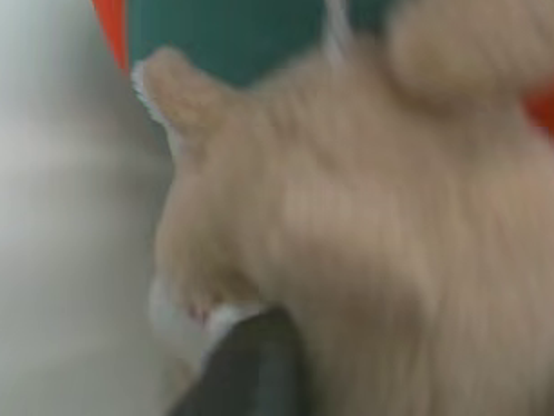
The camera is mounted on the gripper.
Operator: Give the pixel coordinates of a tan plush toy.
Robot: (393, 308)
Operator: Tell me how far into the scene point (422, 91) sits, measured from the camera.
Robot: 88 mm
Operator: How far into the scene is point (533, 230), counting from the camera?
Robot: 85 mm
